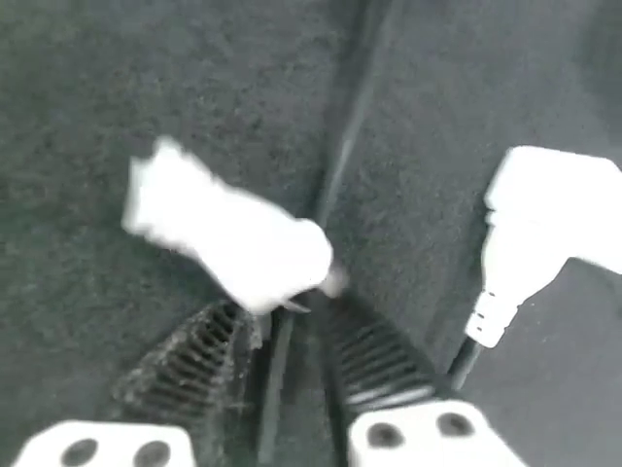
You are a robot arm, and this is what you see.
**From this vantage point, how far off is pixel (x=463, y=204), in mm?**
It's 129 mm away.

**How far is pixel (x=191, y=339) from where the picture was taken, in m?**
Looks like 0.099 m.

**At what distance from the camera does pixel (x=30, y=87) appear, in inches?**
Around 3.1 in.

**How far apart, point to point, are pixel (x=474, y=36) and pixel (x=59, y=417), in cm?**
That's roughly 13.5 cm.

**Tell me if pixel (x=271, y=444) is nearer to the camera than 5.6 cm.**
no

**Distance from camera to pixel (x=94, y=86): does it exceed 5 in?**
no

